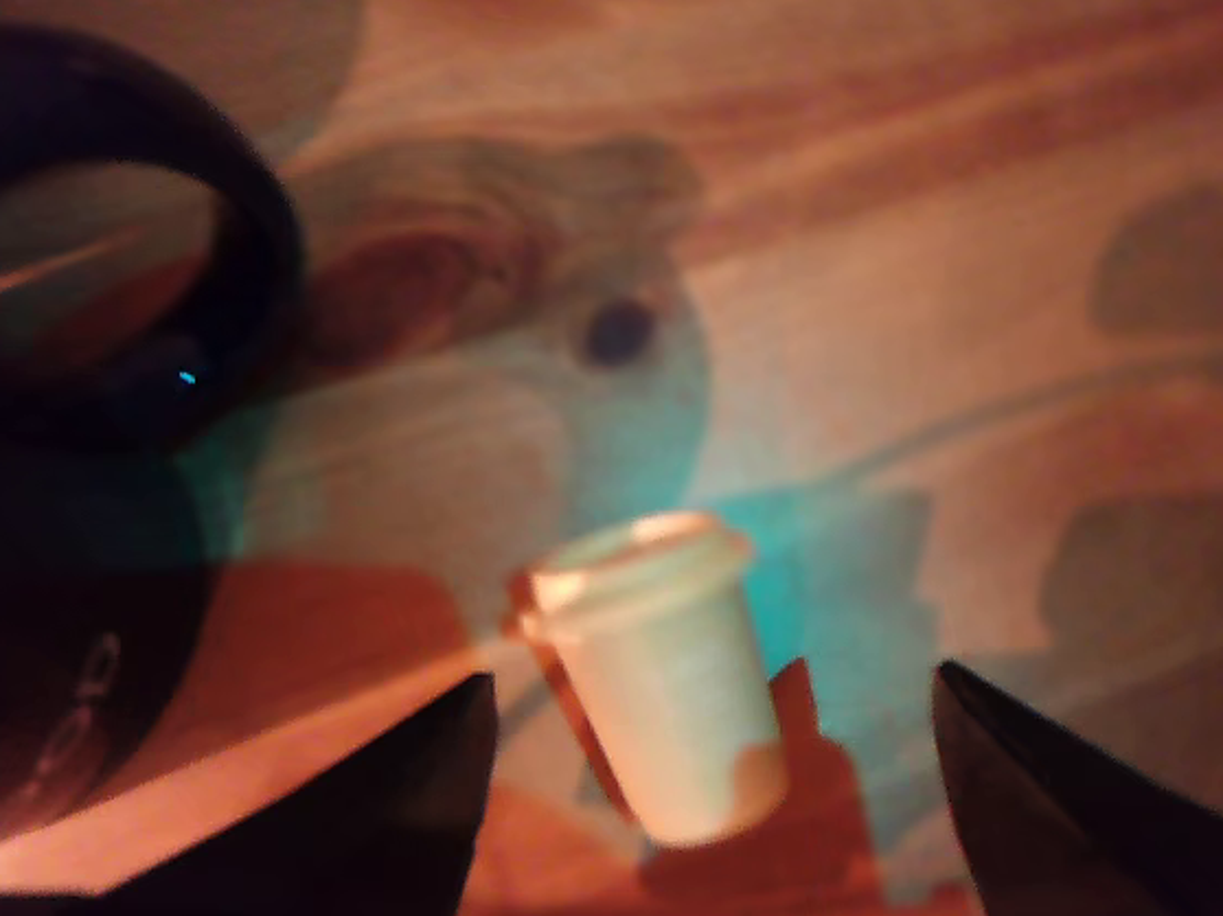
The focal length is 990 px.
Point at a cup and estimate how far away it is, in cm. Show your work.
Location: (636, 601)
Opposite edges: (628, 525), (676, 843)
Size in the image = sqrt((676 - 628)^2 + (843 - 525)^2) = 322 px
Real size: about 5.2 cm
Distance from the camera = focal length * real size / size in the image = 990 * 5.2 / 322 = 16.0 cm
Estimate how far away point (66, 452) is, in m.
0.128
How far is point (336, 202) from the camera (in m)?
0.172
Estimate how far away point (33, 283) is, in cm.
16.4
